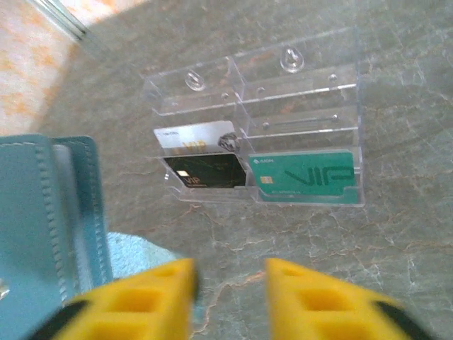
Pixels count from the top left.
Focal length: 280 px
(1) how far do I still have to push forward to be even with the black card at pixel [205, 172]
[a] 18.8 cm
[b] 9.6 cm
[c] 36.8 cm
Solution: a
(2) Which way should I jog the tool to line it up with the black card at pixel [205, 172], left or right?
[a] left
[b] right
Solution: a
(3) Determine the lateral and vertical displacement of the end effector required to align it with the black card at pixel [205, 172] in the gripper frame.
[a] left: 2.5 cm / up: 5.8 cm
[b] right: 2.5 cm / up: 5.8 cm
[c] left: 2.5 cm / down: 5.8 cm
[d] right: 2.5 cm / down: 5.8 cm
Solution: c
